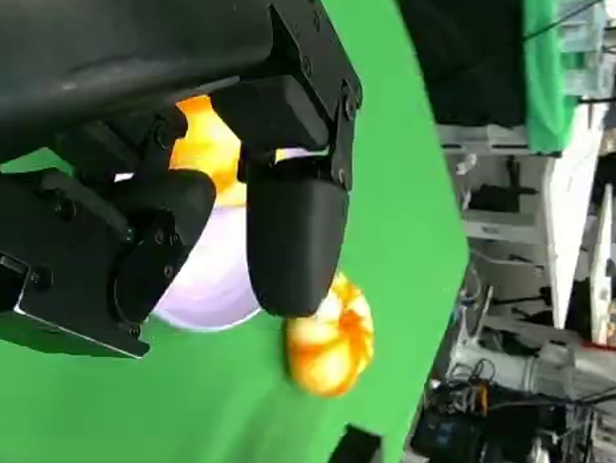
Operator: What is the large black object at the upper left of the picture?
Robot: It is a robot gripper with black fingers.
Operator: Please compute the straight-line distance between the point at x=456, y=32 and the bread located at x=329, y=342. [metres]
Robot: 0.7
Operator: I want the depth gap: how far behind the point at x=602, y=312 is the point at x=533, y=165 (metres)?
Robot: 0.7
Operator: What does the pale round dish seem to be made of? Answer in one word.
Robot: Plastic
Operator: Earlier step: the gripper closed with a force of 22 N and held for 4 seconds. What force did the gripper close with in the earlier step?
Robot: 22 N
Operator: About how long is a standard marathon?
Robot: About 42.2 kilometres
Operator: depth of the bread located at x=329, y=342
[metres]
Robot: 0.4
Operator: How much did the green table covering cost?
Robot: The photo can't show what the green covering cost.
